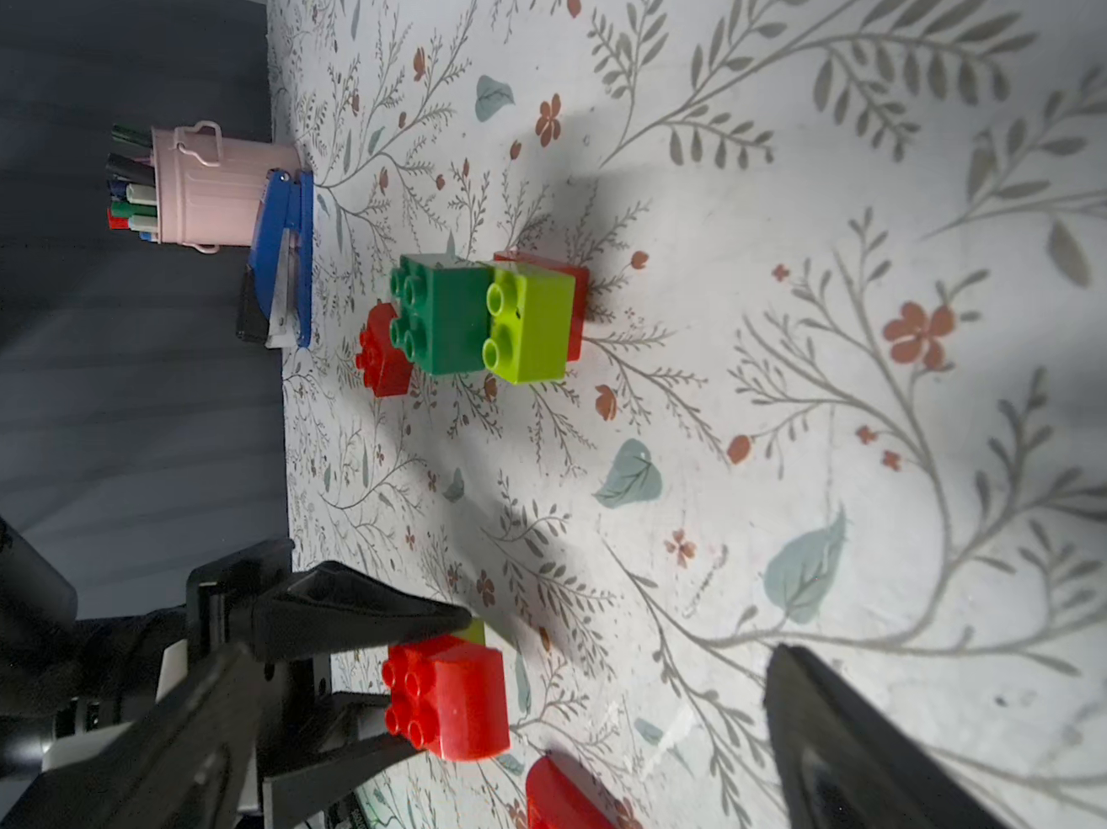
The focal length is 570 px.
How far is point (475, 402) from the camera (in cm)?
27.2
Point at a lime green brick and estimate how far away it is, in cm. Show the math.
Location: (529, 293)
Edge pixels: (491, 320), (570, 328)
Apparent size = √((570 − 491)² + (328 − 320)²) = 79 px
True size ≈ 2.5 cm
Distance from the camera = focal length × true size / apparent size = 570 × 2.5 / 79 = 18.0 cm
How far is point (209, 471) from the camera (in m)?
0.643
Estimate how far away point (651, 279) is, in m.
0.175
